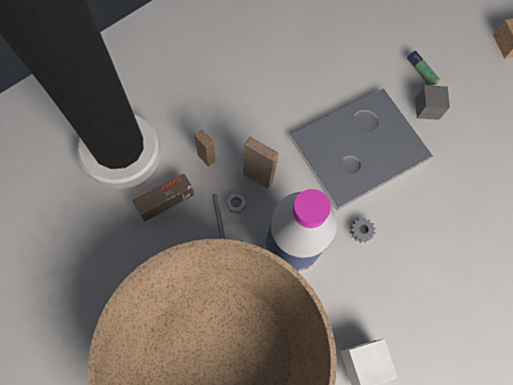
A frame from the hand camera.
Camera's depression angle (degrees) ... 69
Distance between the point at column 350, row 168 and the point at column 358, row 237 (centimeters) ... 8.5
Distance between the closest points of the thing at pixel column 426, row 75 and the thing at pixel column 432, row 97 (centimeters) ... 1.5
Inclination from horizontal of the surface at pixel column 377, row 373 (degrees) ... 0
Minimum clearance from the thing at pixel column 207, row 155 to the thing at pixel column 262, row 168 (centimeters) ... 3.6
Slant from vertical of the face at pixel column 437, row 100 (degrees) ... 90
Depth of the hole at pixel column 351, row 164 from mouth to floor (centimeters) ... 0.4
